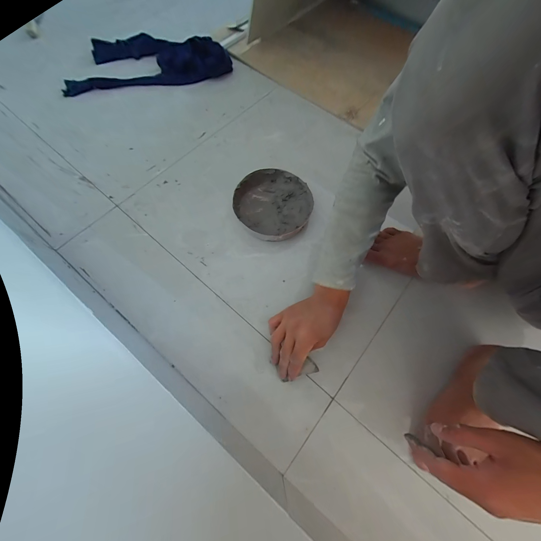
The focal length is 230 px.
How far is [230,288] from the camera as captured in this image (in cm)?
45.1

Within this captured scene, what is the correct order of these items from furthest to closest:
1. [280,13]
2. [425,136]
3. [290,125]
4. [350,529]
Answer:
[280,13], [290,125], [350,529], [425,136]

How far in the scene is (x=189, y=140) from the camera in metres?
0.615

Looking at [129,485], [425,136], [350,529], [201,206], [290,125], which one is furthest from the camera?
[290,125]

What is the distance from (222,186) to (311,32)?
862mm

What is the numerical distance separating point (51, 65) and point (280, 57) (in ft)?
2.325

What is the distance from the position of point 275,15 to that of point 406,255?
847 millimetres

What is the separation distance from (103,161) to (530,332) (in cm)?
114.8

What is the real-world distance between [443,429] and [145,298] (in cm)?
50.3

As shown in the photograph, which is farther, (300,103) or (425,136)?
(300,103)

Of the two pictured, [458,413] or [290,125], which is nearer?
[458,413]

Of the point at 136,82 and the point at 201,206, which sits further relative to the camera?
the point at 136,82

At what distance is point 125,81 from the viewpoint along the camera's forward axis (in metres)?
0.676

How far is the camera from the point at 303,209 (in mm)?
505

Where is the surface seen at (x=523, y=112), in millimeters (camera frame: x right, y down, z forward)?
(140, -88, 126)

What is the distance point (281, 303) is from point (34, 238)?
1.724ft

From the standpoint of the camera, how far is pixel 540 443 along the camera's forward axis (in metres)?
0.220

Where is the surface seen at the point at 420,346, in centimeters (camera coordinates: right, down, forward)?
(27.8, 14.1, 42.2)

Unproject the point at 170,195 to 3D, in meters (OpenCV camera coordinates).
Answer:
(-0.236, -0.177, 0.535)

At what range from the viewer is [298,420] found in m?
0.371

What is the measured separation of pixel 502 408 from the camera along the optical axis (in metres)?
0.262

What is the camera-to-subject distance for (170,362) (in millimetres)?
400

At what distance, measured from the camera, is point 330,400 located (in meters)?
0.383
